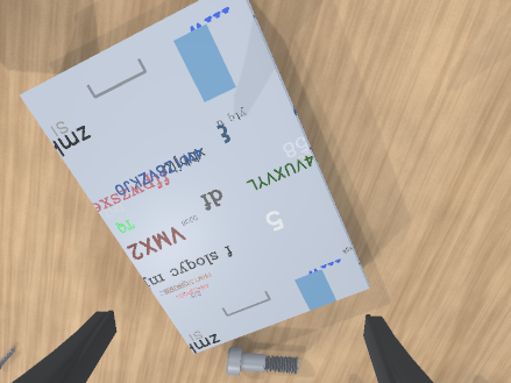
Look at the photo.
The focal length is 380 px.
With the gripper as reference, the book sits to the left.
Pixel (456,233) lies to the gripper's right.
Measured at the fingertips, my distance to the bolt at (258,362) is 153 mm.
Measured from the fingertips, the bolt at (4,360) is 248 mm away.
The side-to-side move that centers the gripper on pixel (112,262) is 96 mm to the left.
